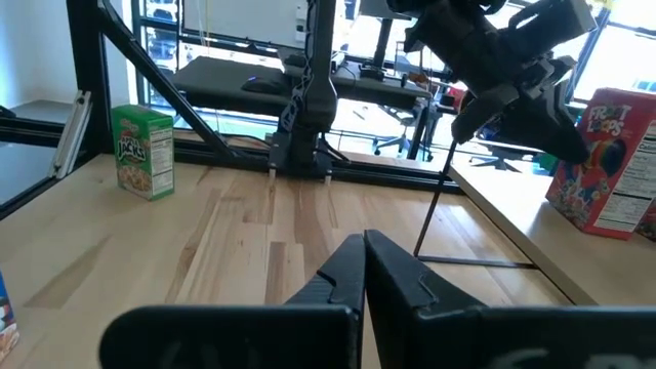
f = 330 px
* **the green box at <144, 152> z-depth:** 455 mm
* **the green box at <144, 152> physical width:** 86 mm
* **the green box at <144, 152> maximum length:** 132 mm
